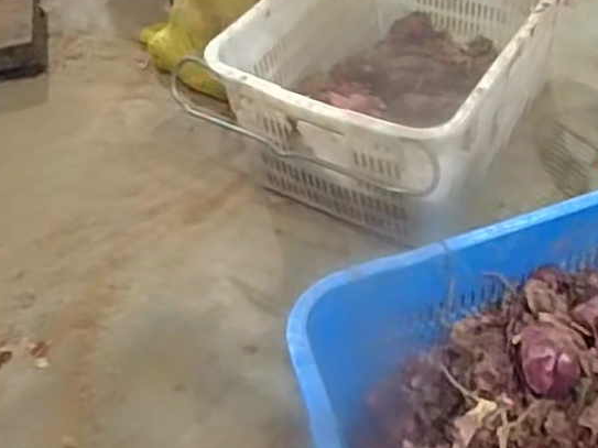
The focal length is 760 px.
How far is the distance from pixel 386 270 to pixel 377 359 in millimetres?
110

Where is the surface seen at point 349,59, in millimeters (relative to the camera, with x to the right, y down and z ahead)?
(97, -314, 1428)

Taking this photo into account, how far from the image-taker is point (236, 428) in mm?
1101

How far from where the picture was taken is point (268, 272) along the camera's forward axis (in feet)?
4.141

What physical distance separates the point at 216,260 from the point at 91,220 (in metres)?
0.256

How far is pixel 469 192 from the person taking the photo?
3.933 ft

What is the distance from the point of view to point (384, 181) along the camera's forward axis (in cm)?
111.4

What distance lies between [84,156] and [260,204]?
1.252 feet

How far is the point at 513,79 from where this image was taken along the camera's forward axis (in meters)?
1.146

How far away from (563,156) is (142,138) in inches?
31.43

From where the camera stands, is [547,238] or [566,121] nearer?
[547,238]

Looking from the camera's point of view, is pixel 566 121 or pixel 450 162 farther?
pixel 566 121

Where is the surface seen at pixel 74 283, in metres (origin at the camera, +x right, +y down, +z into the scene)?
(-0.350, 0.086, 1.288)

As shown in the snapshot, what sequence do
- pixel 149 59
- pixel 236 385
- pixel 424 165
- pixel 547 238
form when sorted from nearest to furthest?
pixel 547 238, pixel 424 165, pixel 236 385, pixel 149 59

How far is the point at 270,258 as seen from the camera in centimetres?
128.0

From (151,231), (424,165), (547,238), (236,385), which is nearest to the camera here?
(547,238)

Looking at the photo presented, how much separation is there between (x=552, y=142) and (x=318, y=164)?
46.5cm

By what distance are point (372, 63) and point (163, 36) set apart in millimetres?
475

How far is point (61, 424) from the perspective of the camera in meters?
1.135

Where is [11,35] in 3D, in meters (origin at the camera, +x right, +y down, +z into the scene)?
(-0.568, -0.379, 1.549)

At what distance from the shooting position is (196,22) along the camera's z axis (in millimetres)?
1501

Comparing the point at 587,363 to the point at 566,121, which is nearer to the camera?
the point at 587,363

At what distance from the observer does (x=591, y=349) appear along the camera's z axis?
80.2cm
